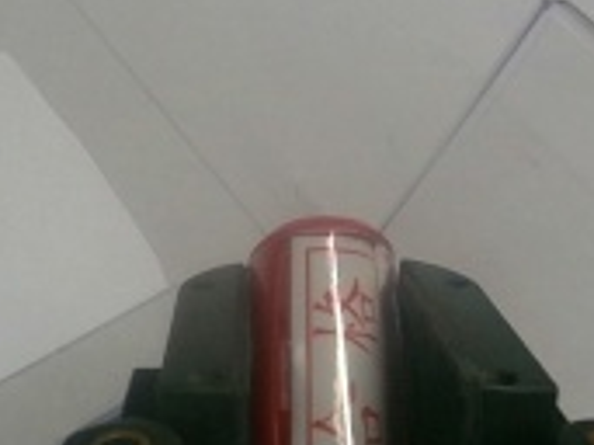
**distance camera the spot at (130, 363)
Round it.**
Close to 0.19 meters.

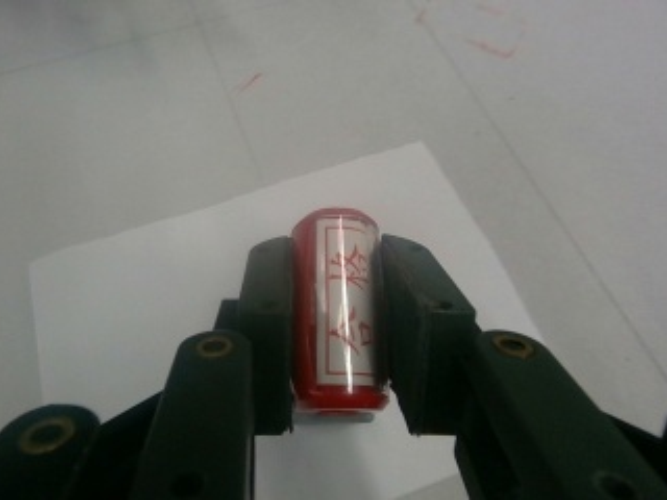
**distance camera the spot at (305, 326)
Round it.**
Close to 0.09 meters.

